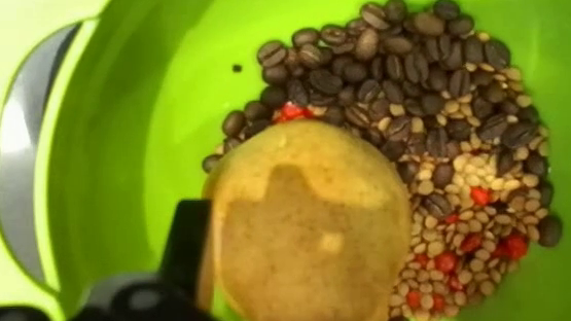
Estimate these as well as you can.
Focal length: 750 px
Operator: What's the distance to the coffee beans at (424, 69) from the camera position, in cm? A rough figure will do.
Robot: 26 cm
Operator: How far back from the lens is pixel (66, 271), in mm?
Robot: 207 mm
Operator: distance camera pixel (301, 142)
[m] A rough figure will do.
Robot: 0.22 m
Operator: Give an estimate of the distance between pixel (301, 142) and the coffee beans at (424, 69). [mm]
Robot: 64 mm
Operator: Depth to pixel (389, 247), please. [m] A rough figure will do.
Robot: 0.22 m
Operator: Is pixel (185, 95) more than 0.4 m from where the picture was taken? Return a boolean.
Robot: False
